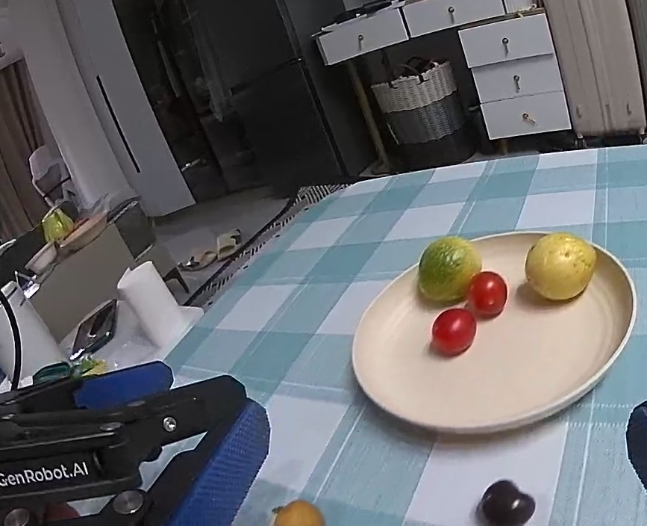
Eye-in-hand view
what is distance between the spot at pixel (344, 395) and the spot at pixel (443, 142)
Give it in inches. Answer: 72.1
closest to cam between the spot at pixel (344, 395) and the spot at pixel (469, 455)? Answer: spot at pixel (469, 455)
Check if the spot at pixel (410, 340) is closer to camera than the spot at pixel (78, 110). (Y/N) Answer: Y
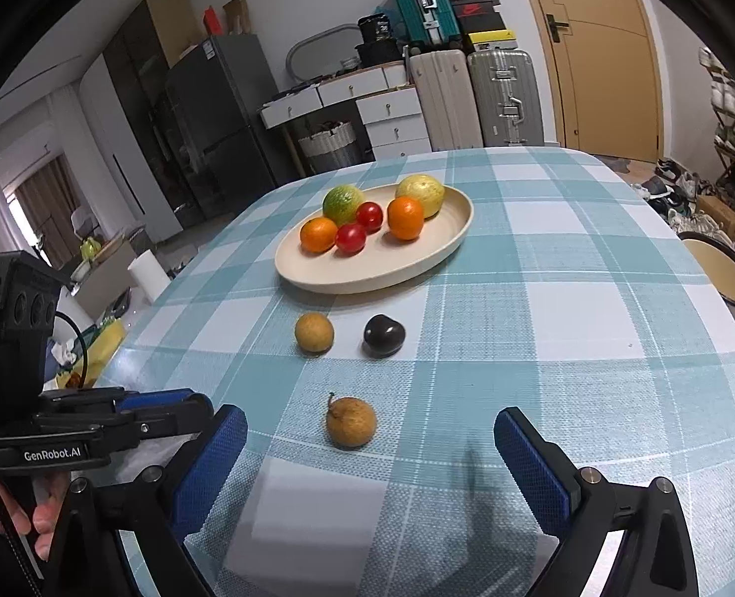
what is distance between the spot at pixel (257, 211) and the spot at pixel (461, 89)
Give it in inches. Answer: 60.4
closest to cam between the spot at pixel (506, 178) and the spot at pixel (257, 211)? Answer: spot at pixel (506, 178)
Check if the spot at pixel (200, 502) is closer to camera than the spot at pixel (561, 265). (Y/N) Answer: Y
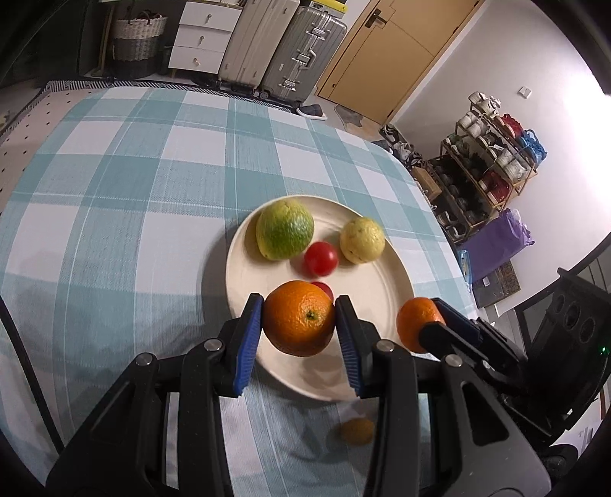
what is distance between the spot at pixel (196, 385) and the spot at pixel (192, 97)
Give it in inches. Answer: 17.4
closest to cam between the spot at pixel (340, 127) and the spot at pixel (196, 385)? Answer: spot at pixel (196, 385)
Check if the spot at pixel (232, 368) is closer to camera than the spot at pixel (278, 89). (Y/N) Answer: Y
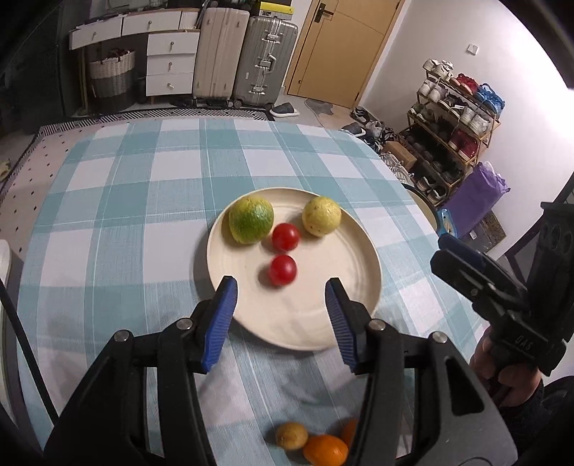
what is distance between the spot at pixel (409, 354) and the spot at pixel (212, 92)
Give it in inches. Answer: 73.1
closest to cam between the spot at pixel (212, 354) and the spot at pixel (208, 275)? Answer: spot at pixel (212, 354)
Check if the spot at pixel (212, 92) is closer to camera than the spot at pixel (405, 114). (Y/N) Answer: Y
